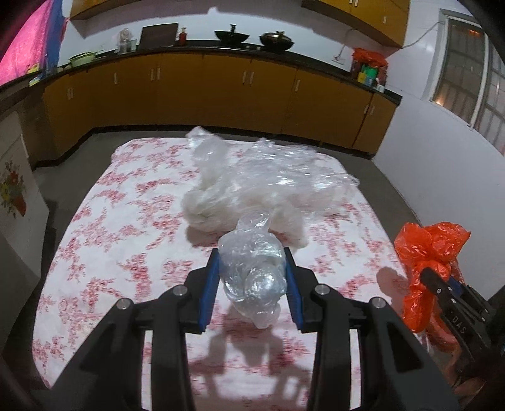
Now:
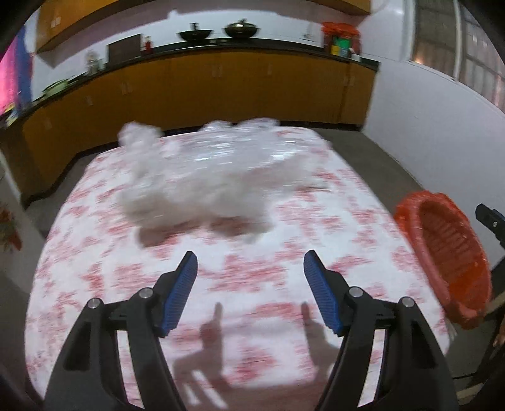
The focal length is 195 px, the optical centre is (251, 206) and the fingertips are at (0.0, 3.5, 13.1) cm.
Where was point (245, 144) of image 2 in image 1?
[291, 170]
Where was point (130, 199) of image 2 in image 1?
[199, 202]
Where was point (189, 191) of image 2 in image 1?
[248, 204]
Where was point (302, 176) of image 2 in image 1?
[331, 205]
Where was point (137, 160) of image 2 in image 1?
[206, 167]
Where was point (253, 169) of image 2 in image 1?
[296, 194]
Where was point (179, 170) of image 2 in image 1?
[240, 183]
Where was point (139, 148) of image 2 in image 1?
[210, 156]
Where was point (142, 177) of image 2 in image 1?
[210, 184]
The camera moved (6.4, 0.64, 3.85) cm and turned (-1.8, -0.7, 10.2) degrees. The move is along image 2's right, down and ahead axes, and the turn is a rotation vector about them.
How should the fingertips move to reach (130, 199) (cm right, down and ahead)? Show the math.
Match in image 1: (199, 202)
Lens distortion: too large to triangulate
Depth by eye ≈ 16.6 cm
Right of the camera ≈ -12.0 cm
Down from the camera ≈ -0.8 cm
From the fingertips = (right, down, depth) − fingertips = (-12.0, -0.8, 16.6) − (0.0, 3.5, 13.1) = (-12.0, -4.3, 3.5) cm
Between the fingers? no
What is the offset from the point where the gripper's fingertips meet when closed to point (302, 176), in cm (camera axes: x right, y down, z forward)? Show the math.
Match in image 1: (331, 205)
Lens distortion: too large to triangulate
Depth by eye ≈ 27.4 cm
Right of the camera ≈ 7.4 cm
Down from the camera ≈ -4.4 cm
From the fingertips = (right, down, depth) − fingertips = (7.4, -4.4, 27.4) − (0.0, 3.5, 13.1) = (7.4, -7.9, 14.3) cm
Between the fingers? no
